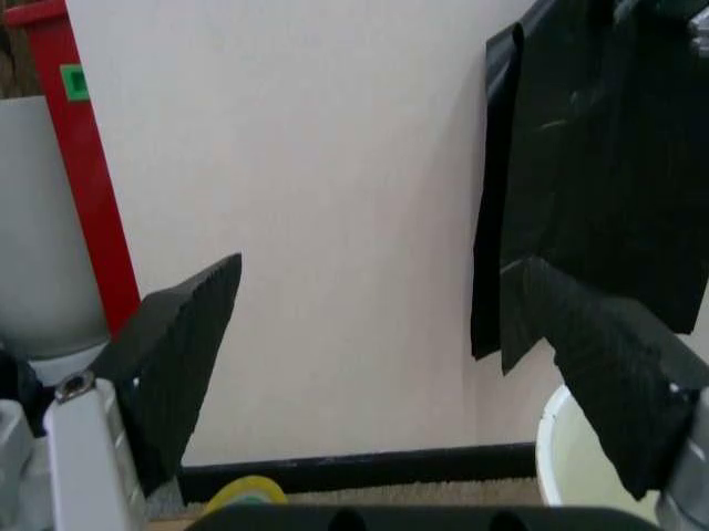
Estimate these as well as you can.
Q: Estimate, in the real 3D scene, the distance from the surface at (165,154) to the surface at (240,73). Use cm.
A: 12.4 centimeters
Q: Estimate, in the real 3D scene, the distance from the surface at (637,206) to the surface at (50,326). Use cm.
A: 101.4 centimeters
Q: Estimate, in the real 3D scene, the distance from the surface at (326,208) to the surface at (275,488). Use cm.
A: 29.3 centimeters
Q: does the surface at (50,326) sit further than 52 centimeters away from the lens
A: yes
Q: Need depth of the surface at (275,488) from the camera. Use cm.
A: 48.3 centimeters
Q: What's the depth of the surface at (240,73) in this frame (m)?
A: 0.411 meters
